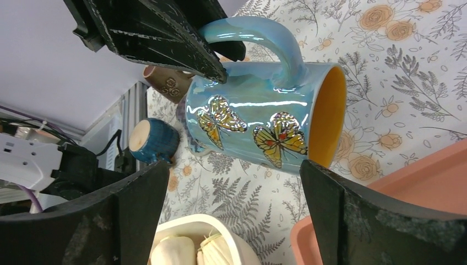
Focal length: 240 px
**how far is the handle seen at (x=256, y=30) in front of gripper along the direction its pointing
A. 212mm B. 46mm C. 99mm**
B

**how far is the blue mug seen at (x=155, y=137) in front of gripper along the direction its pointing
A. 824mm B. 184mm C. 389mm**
B

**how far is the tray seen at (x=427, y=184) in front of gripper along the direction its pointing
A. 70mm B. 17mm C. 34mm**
B

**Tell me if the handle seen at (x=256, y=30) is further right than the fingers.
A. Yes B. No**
A

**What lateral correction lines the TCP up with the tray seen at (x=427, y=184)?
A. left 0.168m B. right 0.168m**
B

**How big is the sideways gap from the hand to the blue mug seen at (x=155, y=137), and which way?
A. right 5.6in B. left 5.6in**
B

